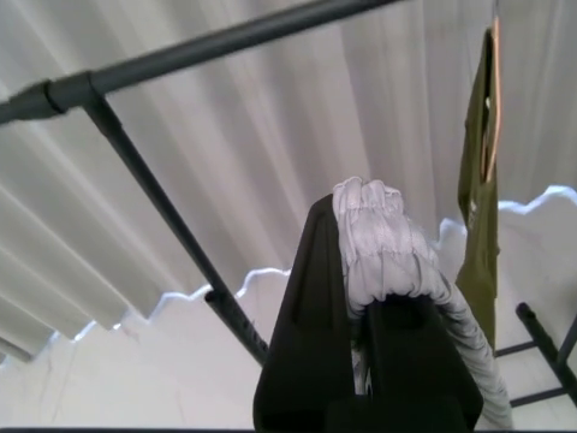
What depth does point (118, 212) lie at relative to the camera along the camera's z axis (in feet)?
4.341

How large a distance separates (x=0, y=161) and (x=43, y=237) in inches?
11.93

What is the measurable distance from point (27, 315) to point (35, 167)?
0.726 m

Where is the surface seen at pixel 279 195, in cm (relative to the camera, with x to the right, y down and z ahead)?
(-3.0, -7.2, 135.4)

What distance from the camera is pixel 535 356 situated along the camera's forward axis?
3.653 ft

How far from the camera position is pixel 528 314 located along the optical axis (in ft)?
3.892

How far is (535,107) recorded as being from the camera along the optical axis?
121.3 centimetres

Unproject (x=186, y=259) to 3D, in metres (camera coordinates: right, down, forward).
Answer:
(-0.384, 0.163, 1.504)

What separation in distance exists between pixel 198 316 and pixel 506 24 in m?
1.434

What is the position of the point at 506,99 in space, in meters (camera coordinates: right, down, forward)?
(0.682, -0.367, 1.184)

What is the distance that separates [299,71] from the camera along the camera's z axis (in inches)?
41.95

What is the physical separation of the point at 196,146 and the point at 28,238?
67.8 cm

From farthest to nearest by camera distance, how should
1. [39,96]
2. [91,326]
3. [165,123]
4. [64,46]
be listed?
1. [91,326]
2. [165,123]
3. [64,46]
4. [39,96]

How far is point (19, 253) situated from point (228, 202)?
0.732 metres

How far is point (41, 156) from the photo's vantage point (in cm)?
116.3

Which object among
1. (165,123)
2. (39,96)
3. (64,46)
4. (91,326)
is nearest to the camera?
(39,96)

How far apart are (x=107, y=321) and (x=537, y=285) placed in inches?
64.05

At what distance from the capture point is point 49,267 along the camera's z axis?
4.699 feet

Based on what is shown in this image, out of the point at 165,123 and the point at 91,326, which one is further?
the point at 91,326

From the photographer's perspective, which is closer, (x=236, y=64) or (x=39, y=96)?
(x=39, y=96)

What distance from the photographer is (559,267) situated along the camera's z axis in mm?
1278

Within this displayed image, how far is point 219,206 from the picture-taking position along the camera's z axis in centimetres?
136.0

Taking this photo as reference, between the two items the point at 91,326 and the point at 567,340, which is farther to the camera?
the point at 91,326
